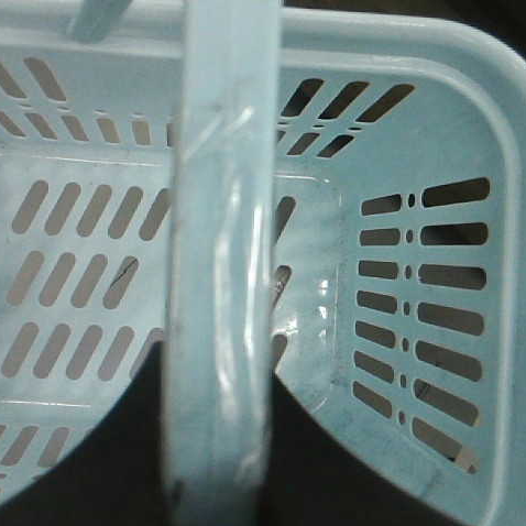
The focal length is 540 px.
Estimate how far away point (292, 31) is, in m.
0.167
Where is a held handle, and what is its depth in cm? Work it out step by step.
Location: (222, 276)
Endpoints: (170, 262), (272, 265)
Size in pixels = sqrt((272 - 170)^2 + (265 - 262)^2) = 102 px
True size ≈ 1.5 cm
Distance from the camera = focal length * true size / size in pixels = 540 * 1.5 / 102 = 7.9 cm
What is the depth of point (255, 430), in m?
0.073
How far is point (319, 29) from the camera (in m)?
0.166
